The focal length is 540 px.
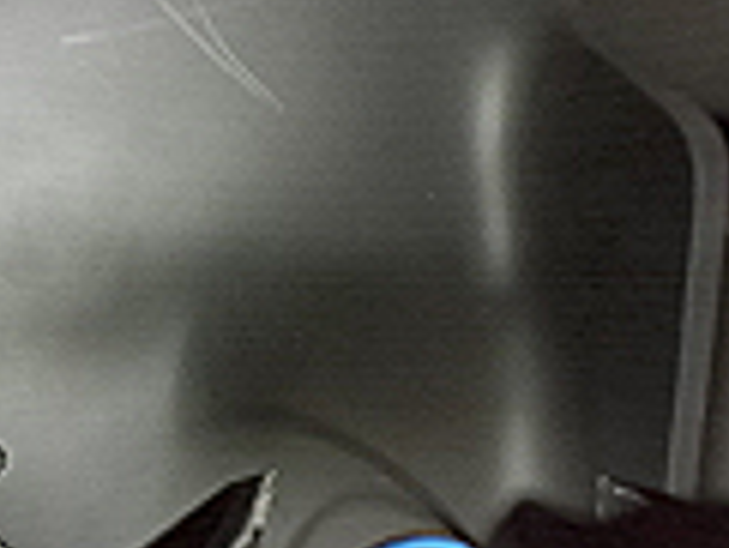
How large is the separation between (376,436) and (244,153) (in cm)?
9.1

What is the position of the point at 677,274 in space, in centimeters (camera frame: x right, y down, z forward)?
(7.8, 0.0, 13.7)

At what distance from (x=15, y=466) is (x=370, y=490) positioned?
9.7 cm

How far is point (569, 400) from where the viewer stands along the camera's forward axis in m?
0.163

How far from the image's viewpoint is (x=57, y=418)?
0.132 m

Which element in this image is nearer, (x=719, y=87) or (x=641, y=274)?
(x=641, y=274)

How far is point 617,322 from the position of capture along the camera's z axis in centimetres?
15.1

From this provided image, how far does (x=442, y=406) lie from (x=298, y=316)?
0.176ft

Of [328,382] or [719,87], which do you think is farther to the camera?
[719,87]

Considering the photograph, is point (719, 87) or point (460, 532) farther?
point (719, 87)

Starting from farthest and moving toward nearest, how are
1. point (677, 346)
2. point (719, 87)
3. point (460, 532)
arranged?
1. point (719, 87)
2. point (460, 532)
3. point (677, 346)

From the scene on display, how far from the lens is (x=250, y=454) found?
5.90 inches

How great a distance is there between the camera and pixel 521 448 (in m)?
0.170

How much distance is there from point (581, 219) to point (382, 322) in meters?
0.063

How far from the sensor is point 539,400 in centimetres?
16.6

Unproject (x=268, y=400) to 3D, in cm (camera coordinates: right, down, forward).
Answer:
(-2.7, 3.6, 15.1)

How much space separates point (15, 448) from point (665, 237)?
17.1 centimetres

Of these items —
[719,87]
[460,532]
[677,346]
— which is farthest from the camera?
[719,87]

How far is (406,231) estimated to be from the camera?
15.9cm

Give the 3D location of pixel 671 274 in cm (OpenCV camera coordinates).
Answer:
(7.7, 0.0, 13.8)

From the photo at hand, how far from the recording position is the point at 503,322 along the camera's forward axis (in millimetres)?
165

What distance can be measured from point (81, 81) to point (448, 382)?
12.9 cm

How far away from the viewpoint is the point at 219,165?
5.57 inches
